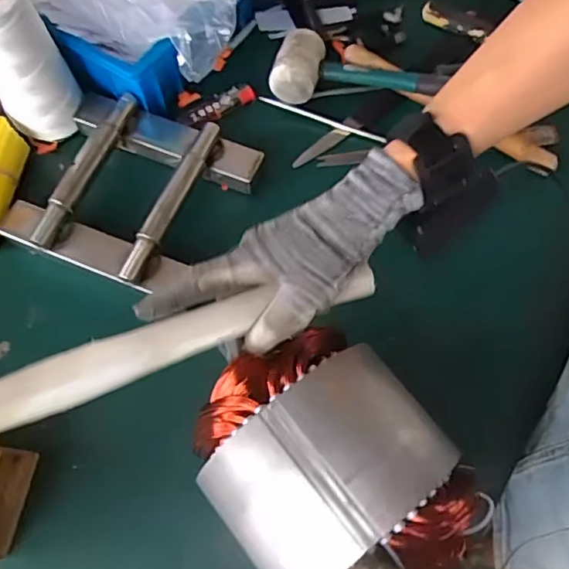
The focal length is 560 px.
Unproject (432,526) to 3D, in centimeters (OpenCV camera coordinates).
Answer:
(8.8, 14.4, 32.4)

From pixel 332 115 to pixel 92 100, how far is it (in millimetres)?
248

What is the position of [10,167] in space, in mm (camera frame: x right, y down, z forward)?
(-265, -113, 564)

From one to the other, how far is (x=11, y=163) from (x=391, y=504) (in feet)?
1.567

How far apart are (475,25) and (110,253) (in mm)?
468

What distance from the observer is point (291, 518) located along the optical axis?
1.088 feet

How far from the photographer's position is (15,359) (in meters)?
0.514

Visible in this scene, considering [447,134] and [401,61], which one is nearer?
[447,134]

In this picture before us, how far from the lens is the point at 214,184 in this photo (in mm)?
572

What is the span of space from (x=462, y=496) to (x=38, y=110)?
0.514 metres

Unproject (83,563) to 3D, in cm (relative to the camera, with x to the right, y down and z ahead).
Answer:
(-16.1, 22.5, 45.0)

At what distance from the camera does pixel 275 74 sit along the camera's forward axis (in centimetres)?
57.0

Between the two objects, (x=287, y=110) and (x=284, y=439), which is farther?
(x=287, y=110)

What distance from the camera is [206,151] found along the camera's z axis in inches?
21.56

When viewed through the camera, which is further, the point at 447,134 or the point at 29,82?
the point at 29,82

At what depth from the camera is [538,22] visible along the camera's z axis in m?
0.318

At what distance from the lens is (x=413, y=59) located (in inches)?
24.71

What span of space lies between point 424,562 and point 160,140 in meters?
0.455

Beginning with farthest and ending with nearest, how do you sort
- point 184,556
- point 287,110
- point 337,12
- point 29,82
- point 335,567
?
point 337,12, point 287,110, point 29,82, point 184,556, point 335,567

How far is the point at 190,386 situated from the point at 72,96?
310 millimetres

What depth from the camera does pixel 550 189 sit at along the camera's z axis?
24.34 inches

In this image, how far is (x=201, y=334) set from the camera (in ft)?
1.180

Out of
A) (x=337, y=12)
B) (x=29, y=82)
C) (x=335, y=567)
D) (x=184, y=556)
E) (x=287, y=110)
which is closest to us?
(x=335, y=567)
